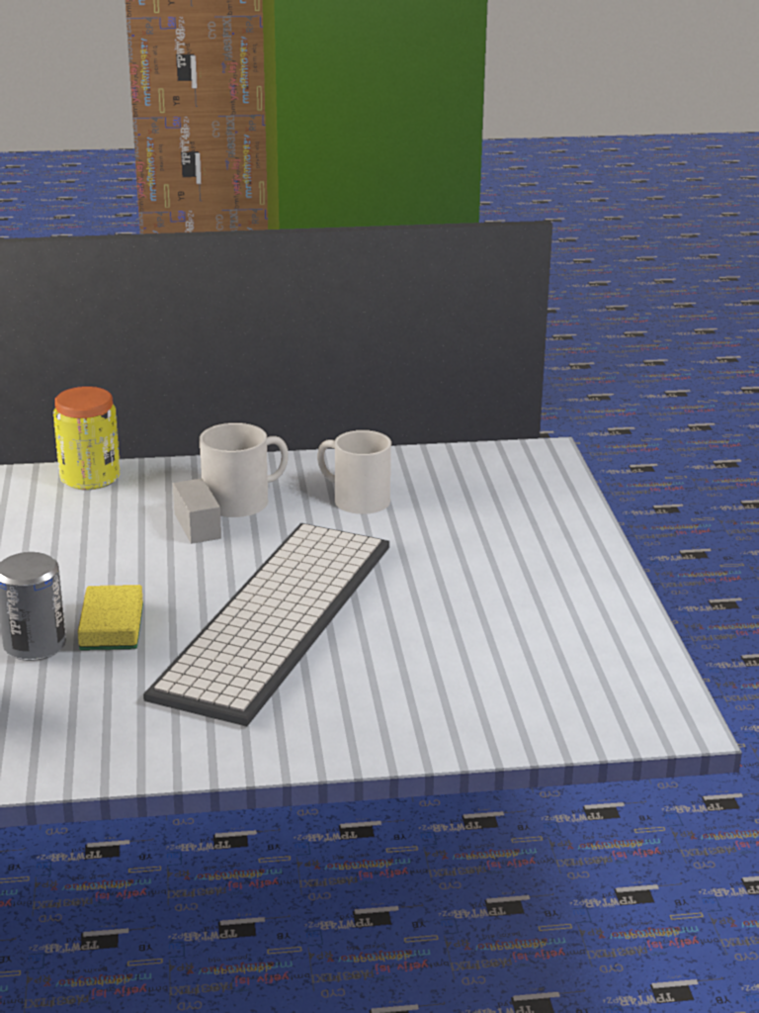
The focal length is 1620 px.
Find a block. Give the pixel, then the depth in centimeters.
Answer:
(197, 510), 213.2 centimeters

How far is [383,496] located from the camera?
7.323 feet

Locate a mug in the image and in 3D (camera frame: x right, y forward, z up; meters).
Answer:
[360, 471], at (-0.026, 2.199, 0.048)

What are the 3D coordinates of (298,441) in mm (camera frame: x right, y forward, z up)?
(-133, 2671, 107)

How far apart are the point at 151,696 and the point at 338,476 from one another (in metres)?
0.517

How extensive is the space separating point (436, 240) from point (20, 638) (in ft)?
3.296

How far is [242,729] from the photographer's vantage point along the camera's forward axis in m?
1.786

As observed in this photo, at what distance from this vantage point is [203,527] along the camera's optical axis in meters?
2.147

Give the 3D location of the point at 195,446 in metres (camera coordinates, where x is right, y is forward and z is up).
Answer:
(-0.302, 2.651, 0.098)

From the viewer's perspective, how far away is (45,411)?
2.588 meters

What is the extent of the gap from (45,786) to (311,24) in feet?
7.218

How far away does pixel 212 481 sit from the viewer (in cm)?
220.2

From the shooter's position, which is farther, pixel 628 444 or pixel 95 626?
pixel 628 444

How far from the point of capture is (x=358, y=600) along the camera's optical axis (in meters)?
2.028

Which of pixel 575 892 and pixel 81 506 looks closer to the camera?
pixel 81 506

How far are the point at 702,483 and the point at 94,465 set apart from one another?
2002 mm

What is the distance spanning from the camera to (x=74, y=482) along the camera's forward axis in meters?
2.276

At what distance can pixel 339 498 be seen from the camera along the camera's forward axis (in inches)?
88.08

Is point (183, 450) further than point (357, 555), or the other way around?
point (183, 450)
